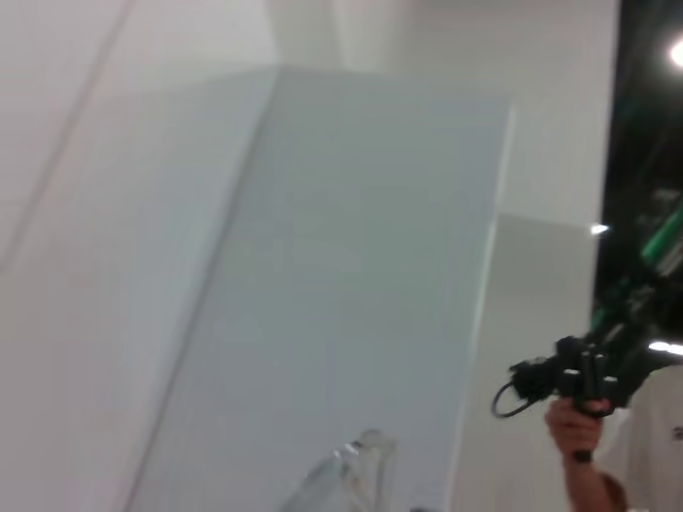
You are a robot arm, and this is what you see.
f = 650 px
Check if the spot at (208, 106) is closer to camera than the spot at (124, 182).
no
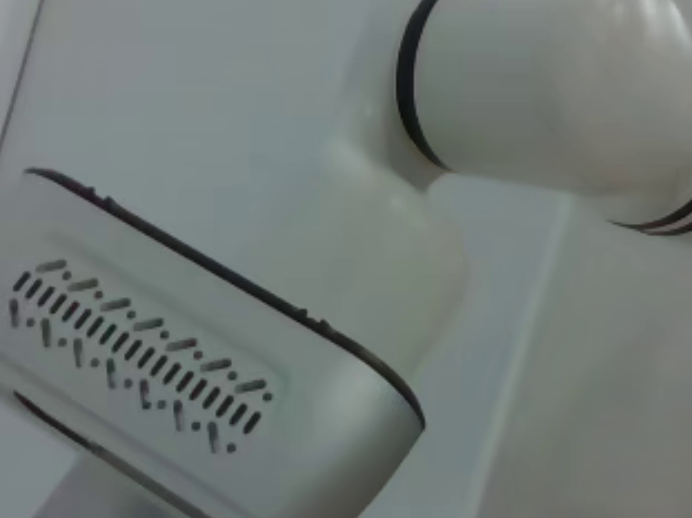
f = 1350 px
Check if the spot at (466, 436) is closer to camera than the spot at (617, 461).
yes
